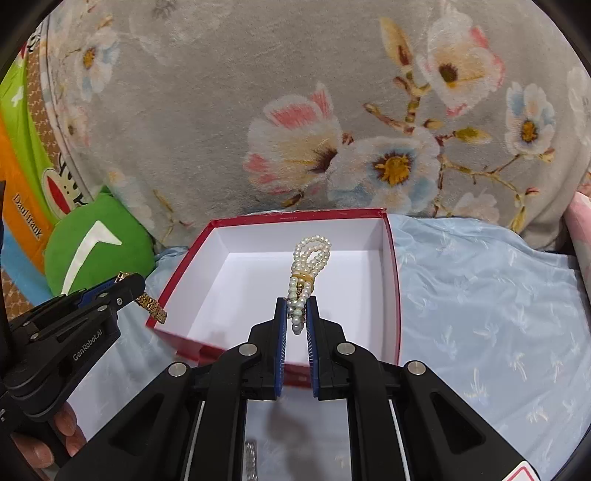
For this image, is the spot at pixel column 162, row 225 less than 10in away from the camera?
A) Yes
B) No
B
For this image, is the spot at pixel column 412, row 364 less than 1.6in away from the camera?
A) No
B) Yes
A
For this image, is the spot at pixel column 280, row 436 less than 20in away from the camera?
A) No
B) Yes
B
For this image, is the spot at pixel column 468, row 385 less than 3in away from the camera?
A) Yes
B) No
B
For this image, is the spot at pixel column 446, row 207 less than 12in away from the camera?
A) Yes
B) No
B
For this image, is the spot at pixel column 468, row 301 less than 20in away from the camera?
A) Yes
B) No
A
